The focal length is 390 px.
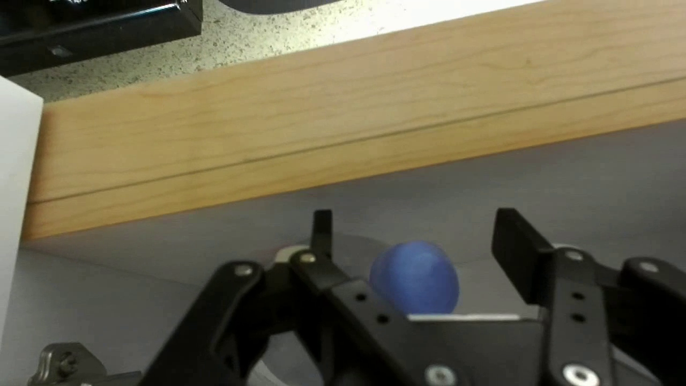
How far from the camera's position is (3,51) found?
0.460 meters

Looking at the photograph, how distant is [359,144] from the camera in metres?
0.160

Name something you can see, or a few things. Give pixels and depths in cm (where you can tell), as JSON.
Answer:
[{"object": "blue ball", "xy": [415, 276]}, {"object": "cabinet", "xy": [343, 134], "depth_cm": 16.2}, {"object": "hinge", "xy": [68, 363], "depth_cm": 18.0}, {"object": "white panel", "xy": [16, 160], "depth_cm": 16.6}]

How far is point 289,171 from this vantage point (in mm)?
160

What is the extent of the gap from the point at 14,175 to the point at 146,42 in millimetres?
389

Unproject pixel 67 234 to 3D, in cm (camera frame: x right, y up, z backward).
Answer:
(-11.7, -1.7, -16.5)

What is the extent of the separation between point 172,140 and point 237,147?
0.100 ft

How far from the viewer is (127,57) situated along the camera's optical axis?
564mm

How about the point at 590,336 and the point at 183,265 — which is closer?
the point at 590,336

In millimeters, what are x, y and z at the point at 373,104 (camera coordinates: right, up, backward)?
(12, 37, -165)

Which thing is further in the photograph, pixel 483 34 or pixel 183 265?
pixel 183 265

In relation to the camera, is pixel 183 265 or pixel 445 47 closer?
pixel 445 47

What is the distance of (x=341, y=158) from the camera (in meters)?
0.159

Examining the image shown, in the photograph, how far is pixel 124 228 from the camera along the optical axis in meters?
0.168

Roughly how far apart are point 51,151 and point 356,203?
0.140 meters

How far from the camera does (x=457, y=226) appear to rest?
0.245 meters

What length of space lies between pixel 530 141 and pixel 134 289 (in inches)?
9.21

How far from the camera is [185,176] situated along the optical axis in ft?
0.541
